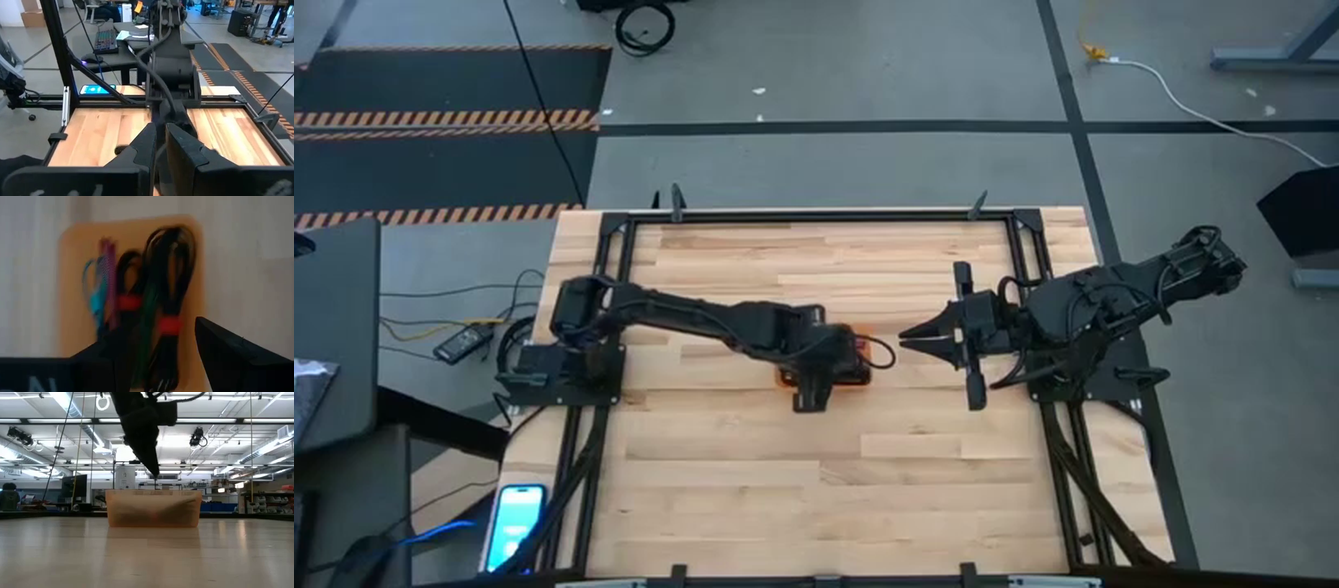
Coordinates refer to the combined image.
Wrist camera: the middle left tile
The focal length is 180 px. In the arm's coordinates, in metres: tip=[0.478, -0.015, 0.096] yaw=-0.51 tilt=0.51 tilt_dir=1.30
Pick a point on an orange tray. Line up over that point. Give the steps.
Orange tray: pixel (72, 277)
Where the gripper would land: (173, 324)
Gap right in the image ≈ -0.127 m
Gap up in the image ≈ 0.057 m
Image right, in the arm's axes = (cos(yaw), sin(yaw)) = (cos(-0.51), sin(-0.51)) = (0.873, -0.488)
Image up, in the arm's axes = (-sin(yaw), cos(yaw)) = (0.488, 0.873)
Move = gap right × image right + gap up × image up = -0.127 × (0.873, -0.488) + 0.057 × (0.488, 0.873) = (-0.083, 0.112) m
Goal = tip + move = (0.478, -0.015) + (-0.083, 0.112) = (0.395, 0.097) m
Distance to move = √((-0.083)² + 0.112²) = 0.139 m
Already lined up (within 0.02 m)? 0.139 ≥ 0.02, so no
